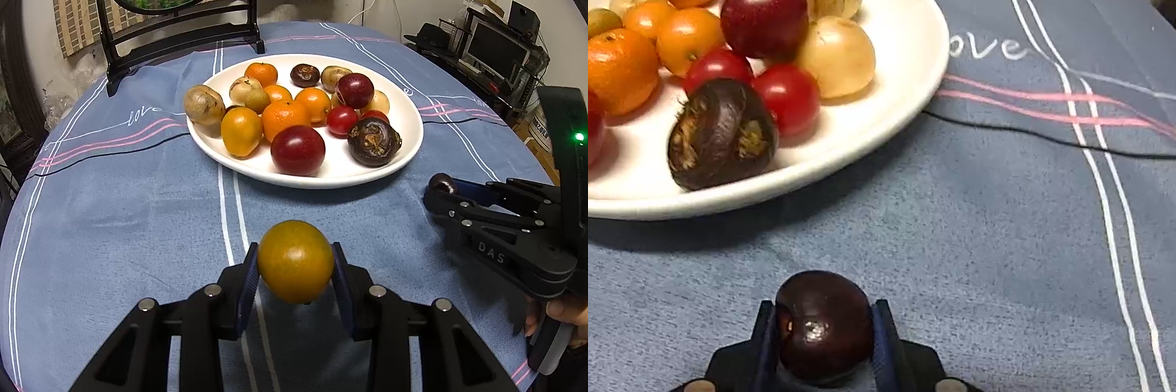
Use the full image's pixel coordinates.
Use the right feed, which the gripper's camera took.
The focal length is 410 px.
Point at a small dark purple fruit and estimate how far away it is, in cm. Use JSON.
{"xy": [825, 325], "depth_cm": 10.7}
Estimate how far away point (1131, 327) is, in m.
0.124
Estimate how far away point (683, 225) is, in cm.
15.1
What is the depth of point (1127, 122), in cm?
18.0
